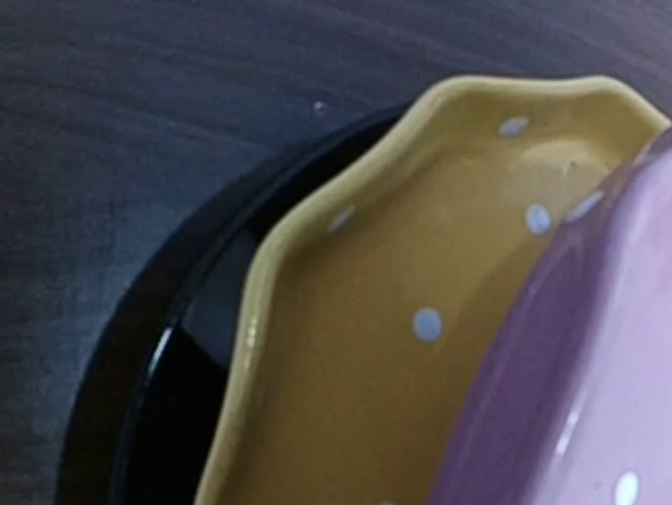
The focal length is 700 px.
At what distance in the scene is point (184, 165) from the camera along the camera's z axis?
0.528 ft

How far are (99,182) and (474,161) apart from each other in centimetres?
8.3

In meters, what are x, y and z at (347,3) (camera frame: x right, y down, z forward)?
(0.002, -0.070, 0.190)

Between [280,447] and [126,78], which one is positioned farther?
[126,78]

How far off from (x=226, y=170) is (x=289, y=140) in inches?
0.73

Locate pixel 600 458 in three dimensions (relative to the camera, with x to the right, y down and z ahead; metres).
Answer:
(0.044, 0.033, 0.107)

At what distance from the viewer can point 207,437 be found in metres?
0.126

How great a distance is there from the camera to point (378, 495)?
13.4 centimetres

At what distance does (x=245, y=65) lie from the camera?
17.2 cm

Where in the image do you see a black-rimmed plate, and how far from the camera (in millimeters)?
(151, 472), 119 millimeters

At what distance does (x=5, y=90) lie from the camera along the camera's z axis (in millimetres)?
145

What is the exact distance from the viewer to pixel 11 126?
0.144 meters

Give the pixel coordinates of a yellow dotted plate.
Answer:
(372,472)

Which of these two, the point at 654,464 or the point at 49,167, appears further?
the point at 49,167

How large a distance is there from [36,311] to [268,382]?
57mm

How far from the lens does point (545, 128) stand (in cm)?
15.9

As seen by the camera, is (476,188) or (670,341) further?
(476,188)

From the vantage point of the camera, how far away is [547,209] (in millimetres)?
164
